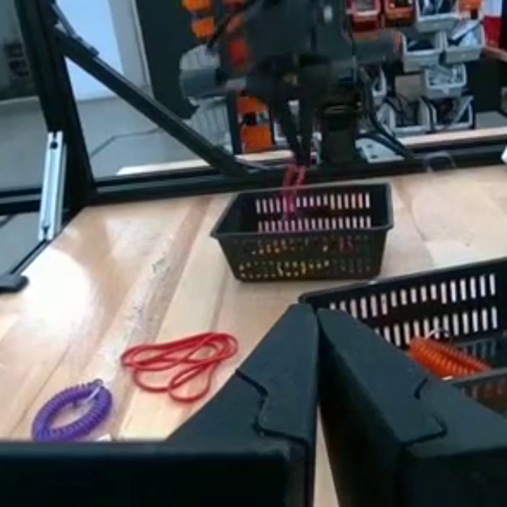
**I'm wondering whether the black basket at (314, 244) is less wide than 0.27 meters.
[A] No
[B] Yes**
[B]

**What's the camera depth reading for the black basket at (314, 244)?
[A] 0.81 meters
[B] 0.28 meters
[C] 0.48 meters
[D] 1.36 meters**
[C]

